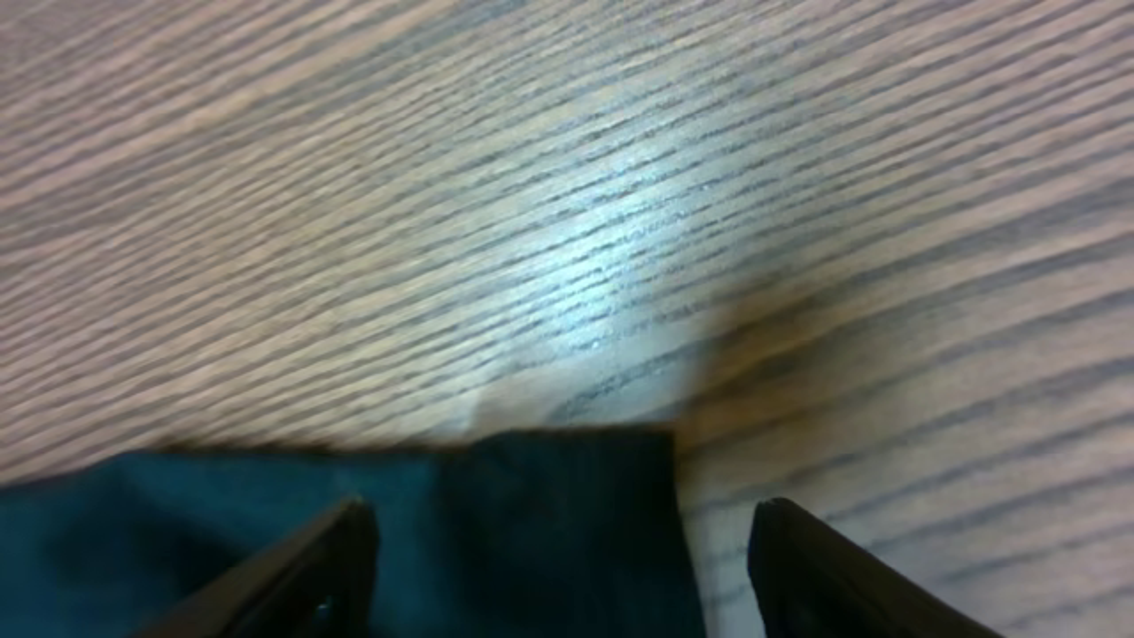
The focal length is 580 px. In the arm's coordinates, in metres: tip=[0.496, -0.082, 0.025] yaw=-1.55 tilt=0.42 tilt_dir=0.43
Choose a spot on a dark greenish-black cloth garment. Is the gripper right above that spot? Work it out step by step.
Dark greenish-black cloth garment: at (534, 541)
Spot straight below the gripper: (587, 469)
Gap right in the image: about -0.011 m
Gap up in the image: about -0.017 m
Image right, in the arm's axes = (cos(yaw), sin(yaw)) = (cos(-1.55), sin(-1.55)) = (0.021, -1.000)
Image up, in the arm's axes = (-sin(yaw), cos(yaw)) = (1.000, 0.021)
Move = gap right * image right + gap up * image up = -0.011 * (0.021, -1.000) + (-0.017) * (1.000, 0.021) = (-0.017, 0.011) m
Goal = tip + move = (0.496, -0.082) + (-0.017, 0.011) = (0.479, -0.071) m
Distance to move = sqrt((-0.017)^2 + 0.011^2) = 0.02025 m
Lined up (within 0.02 m)? 0.02025 >= 0.02, so no
